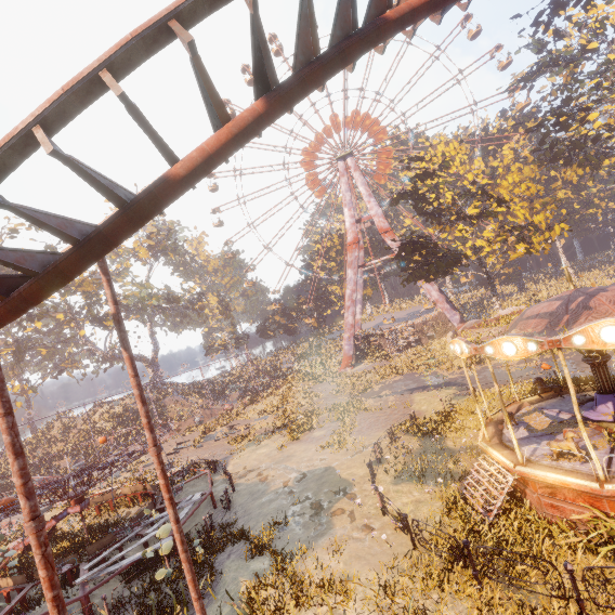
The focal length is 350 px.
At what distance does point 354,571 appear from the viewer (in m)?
9.25

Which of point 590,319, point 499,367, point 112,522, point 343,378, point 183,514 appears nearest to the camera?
point 590,319

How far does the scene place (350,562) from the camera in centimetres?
1007

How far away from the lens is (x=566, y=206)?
2167 inches

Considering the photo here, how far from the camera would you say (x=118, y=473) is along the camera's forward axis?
90.7 feet

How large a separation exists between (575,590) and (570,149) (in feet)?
123

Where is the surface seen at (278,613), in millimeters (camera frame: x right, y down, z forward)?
(-778, 8200, 9088)

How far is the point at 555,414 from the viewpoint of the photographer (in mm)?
12794

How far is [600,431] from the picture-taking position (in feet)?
35.7

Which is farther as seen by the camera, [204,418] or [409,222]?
[409,222]

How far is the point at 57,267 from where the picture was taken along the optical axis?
4.92m

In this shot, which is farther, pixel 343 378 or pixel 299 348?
pixel 299 348

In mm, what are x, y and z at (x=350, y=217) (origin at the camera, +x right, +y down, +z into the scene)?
(5511, -11722, 45671)

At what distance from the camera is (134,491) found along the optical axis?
61.6ft

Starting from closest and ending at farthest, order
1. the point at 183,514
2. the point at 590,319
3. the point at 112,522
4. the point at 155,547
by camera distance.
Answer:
the point at 590,319 < the point at 155,547 < the point at 183,514 < the point at 112,522

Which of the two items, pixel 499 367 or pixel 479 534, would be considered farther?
pixel 499 367

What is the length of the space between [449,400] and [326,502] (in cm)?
1118

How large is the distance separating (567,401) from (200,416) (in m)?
36.1

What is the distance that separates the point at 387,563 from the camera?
31.6 feet

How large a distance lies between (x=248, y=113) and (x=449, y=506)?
12.6m

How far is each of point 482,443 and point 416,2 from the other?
476 inches

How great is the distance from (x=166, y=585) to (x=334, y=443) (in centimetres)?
1054

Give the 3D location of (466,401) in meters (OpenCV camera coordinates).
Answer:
(9.00, 5.37, 19.93)
